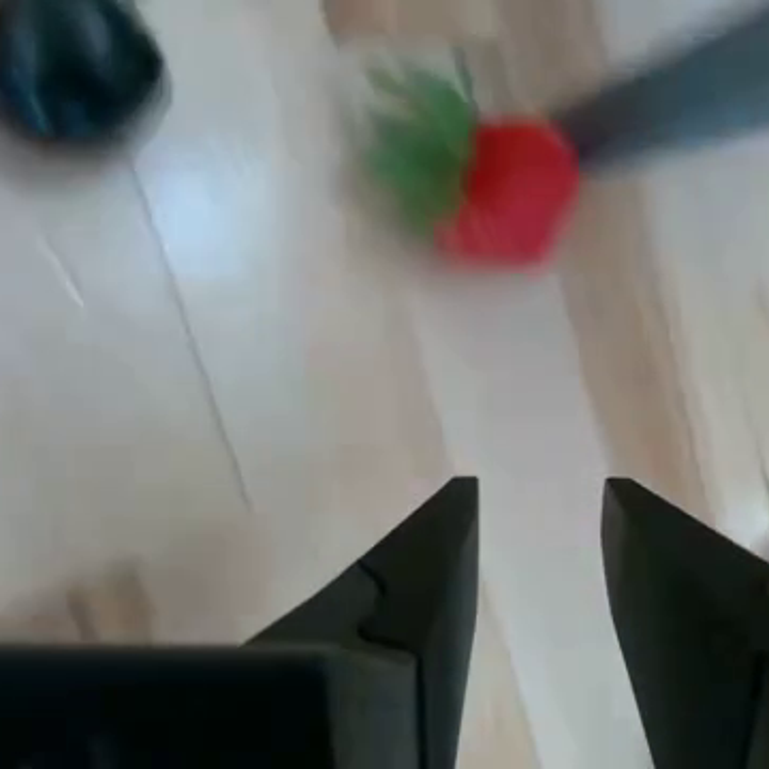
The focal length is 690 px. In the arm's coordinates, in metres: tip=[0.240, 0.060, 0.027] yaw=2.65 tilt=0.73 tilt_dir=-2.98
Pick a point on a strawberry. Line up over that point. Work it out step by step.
Strawberry: at (515, 191)
Spot straight below the gripper: (410, 486)
Gap right in the picture ≈ 0.012 m
Gap up in the picture ≈ 0.058 m
Picture right, in the arm's axes = (cos(yaw), sin(yaw)) = (cos(2.65), sin(2.65)) = (-0.882, 0.472)
Picture up, in the arm's axes = (-sin(yaw), cos(yaw)) = (-0.472, -0.882)
Move = gap right × picture right + gap up × picture up = 0.012 × (-0.882, 0.472) + 0.058 × (-0.472, -0.882) = (-0.038, -0.045) m
Goal = tip + move = (0.240, 0.060) + (-0.038, -0.045) = (0.202, 0.015) m
Length of the move = √((-0.038)² + (-0.045)²) = 0.059 m
Lined up already (within 0.02 m)? 0.059 ≥ 0.02, so no
